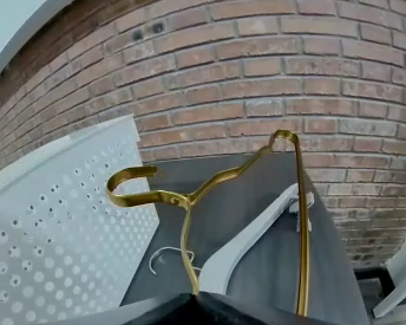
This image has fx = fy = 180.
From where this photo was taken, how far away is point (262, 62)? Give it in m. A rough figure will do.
The camera depth at point (262, 62) is 0.50m.
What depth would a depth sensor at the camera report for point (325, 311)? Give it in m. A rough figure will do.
The distance between the lens and point (325, 311) is 0.14m.
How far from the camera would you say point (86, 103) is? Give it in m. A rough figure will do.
Seen from the camera, point (86, 103) lies at a depth of 0.65m.
